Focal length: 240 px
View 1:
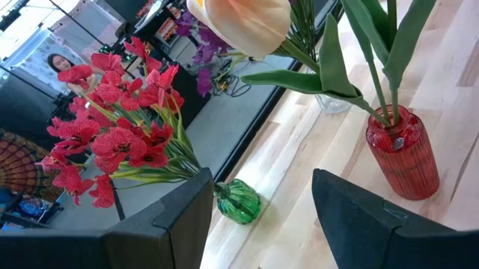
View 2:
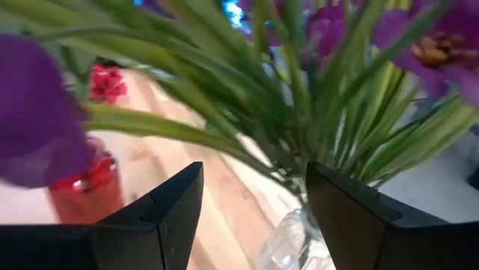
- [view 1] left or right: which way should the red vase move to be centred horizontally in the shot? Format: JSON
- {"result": "left"}
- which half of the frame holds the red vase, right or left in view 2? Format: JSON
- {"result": "left"}
